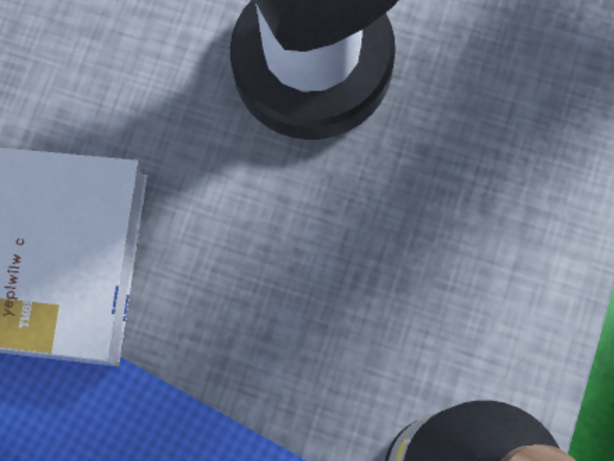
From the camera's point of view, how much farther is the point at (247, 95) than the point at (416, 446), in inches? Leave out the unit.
8.5

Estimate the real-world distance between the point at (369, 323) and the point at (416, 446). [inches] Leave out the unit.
8.3

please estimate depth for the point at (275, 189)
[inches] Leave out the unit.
26.5

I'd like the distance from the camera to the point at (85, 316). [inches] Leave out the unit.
24.2

